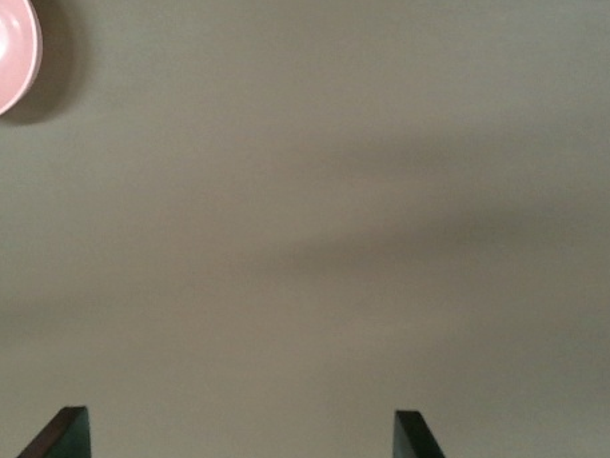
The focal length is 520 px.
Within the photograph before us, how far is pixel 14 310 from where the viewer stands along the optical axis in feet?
1.593

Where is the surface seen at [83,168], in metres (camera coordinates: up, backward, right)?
(0.054, -0.457, -0.200)

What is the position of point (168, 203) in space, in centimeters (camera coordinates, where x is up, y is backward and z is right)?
(2.3, -47.2, -12.6)

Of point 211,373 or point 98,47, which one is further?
point 211,373

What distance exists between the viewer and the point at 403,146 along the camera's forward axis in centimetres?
48.1

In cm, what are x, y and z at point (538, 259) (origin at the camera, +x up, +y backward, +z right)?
(-3.1, -52.6, 23.4)

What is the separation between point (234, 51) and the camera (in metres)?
0.442

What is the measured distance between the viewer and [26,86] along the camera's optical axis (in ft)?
1.261

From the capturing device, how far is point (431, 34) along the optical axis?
45.8 cm

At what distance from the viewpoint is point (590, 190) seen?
51.2 centimetres

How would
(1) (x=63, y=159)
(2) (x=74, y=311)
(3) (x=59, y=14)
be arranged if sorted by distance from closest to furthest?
(3) (x=59, y=14) < (1) (x=63, y=159) < (2) (x=74, y=311)

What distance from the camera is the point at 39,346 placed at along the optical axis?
498 mm

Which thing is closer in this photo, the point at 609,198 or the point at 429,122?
the point at 429,122

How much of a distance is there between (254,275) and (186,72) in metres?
0.196

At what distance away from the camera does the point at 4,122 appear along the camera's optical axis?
17.35 inches

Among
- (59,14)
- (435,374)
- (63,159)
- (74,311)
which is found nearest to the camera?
(59,14)

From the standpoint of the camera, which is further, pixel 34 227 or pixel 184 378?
pixel 184 378

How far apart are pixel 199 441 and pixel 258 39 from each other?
40.9cm

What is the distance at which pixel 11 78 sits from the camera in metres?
0.415

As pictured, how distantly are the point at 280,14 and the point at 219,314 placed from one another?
283mm

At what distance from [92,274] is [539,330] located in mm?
457

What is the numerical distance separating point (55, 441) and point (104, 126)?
14.71 inches

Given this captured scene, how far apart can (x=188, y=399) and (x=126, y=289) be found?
0.446 ft
